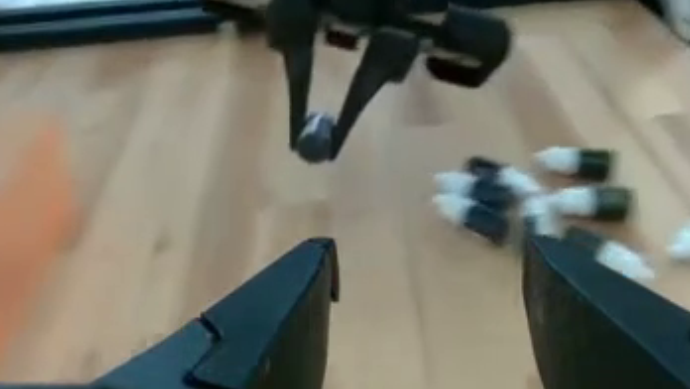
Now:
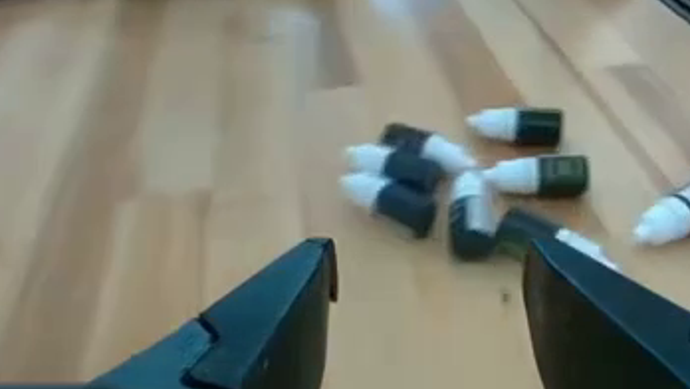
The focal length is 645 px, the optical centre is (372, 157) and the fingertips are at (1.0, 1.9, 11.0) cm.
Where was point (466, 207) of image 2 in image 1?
[534, 224]
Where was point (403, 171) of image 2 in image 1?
[482, 194]
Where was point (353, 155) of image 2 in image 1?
[441, 180]
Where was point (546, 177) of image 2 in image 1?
[600, 203]
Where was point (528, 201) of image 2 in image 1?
[584, 221]
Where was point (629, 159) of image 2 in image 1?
[669, 192]
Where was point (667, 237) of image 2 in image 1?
out of view
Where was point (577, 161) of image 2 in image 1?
[626, 192]
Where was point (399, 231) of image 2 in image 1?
[479, 241]
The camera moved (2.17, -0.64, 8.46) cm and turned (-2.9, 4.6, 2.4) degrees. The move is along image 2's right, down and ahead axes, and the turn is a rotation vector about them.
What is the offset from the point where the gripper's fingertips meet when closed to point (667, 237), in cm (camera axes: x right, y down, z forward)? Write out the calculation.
Match in image 1: out of view, so can't triangulate
Estimated depth ~ 26.8 cm
Right of the camera = (x - centre x) * depth / focal length = (667 - 372) * 26.8 / 645 = 12.3 cm
Down from the camera = (y - centre y) * depth / focal length = (237 - 157) * 26.8 / 645 = 3.3 cm
Offset = (right, down, depth) - fingertips = (12.3, 3.3, 26.8) - (1.0, 1.9, 11.0) = (11.3, 1.4, 15.8) cm
Would closing now pinch that exact spot? no
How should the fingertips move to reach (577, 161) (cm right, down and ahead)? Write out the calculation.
Match in image 1: (626, 192)
Lens distortion: small, but the parallax is too slight for a reliable depth
Estimated depth ~ 29.6 cm
Right of the camera = (x - centre x) * depth / focal length = (577 - 372) * 29.6 / 645 = 9.4 cm
Down from the camera = (y - centre y) * depth / focal length = (161 - 157) * 29.6 / 645 = 0.2 cm
Offset = (right, down, depth) - fingertips = (9.4, 0.2, 29.6) - (1.0, 1.9, 11.0) = (8.4, -1.7, 18.6) cm
Would closing now pinch that exact spot? no
